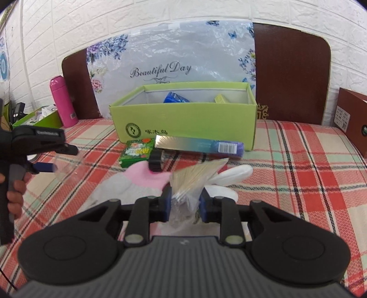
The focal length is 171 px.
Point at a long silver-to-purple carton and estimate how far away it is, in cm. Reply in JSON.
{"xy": [199, 146], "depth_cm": 26.7}
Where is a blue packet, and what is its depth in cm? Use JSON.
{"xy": [175, 98], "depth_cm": 37.6}
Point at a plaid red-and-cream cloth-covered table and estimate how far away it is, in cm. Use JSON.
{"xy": [298, 165], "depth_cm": 24.7}
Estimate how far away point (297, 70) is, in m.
0.309
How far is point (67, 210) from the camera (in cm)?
21.4
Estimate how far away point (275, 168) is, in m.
0.251
